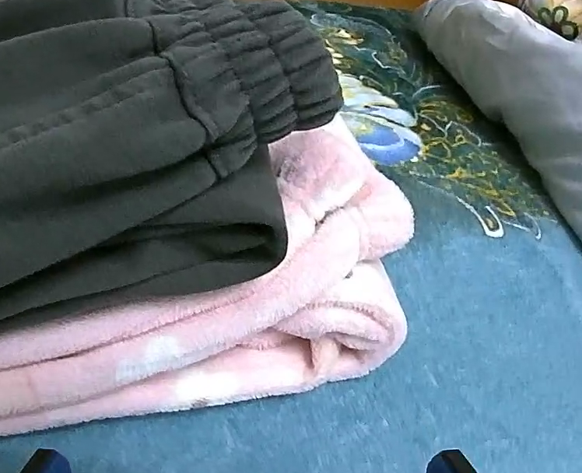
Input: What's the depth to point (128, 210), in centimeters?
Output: 12.9 centimeters or so.
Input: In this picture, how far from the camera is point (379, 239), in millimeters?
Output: The camera is 197 millimeters from point (379, 239).
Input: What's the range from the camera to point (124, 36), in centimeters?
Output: Close to 13.1 centimeters.
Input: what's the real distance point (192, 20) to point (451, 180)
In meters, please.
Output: About 0.280 meters, straight-line.
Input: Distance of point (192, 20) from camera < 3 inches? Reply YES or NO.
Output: NO
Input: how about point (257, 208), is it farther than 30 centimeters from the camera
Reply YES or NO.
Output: NO
